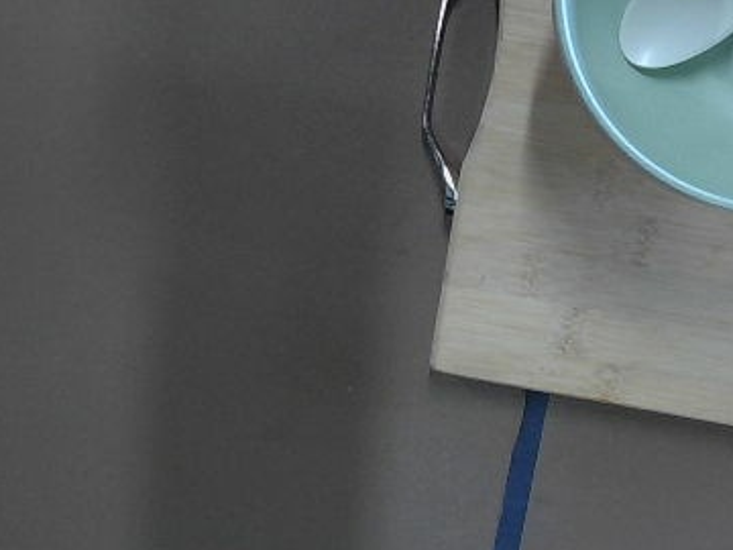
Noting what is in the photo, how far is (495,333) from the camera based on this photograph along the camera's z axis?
1.174 ft

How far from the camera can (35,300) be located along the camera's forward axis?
0.393m

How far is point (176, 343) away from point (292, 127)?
97 millimetres

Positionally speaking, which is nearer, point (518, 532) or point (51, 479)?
point (518, 532)

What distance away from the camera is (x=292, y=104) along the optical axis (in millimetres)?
368

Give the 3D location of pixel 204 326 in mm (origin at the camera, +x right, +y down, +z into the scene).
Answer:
(-63, 20, 384)

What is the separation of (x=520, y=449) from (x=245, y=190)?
0.148 m

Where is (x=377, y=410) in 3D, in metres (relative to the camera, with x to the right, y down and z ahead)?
(0.005, 0.053, 0.378)

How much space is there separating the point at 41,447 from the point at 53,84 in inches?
5.65

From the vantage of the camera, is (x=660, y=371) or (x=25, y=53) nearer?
(x=660, y=371)

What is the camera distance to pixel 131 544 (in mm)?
399

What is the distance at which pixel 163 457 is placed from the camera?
0.392 meters

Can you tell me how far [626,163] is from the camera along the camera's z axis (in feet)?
1.126

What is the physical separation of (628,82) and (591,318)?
0.093m

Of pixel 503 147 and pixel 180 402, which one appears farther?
pixel 180 402

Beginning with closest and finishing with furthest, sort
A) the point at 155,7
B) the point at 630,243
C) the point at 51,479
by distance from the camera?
the point at 630,243 → the point at 155,7 → the point at 51,479

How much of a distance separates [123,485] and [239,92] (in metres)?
0.162

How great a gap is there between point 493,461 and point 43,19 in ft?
0.809

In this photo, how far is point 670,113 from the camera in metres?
0.311

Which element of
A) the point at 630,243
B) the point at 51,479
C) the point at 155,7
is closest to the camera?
the point at 630,243

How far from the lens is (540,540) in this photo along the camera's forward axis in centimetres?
37.5

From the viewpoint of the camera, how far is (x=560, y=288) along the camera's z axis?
35.2 centimetres

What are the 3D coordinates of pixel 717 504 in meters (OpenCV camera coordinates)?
(0.137, 0.090, 0.363)
